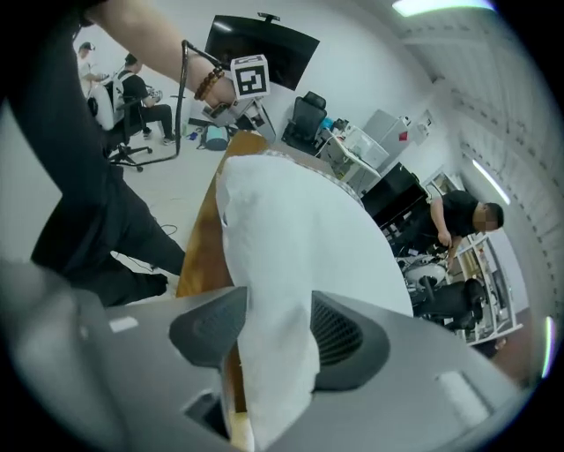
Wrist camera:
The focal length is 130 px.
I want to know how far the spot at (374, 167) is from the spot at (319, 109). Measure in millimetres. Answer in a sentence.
Taking depth into account, the spot at (374, 167) and the spot at (319, 109) are 1075 millimetres apart.
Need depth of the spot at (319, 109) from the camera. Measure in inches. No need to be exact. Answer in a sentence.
In camera coordinates, the spot at (319, 109) has a depth of 58 inches.
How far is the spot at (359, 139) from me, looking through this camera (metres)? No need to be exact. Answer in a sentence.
From the viewpoint of this photo, the spot at (359, 139) is 1.15 metres away.
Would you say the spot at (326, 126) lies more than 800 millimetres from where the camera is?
Yes.
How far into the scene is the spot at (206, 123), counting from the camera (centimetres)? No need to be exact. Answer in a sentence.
In this image, the depth of the spot at (206, 123) is roughly 163 centimetres.
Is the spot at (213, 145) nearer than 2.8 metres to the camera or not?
Yes.
